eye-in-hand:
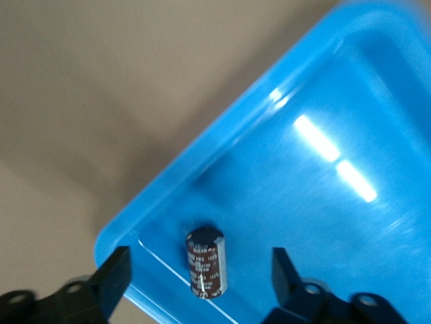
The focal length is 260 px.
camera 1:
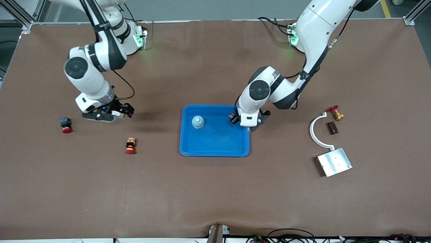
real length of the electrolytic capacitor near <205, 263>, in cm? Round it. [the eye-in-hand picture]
roughly 6 centimeters
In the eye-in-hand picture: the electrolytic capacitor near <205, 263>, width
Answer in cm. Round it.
roughly 3 centimeters
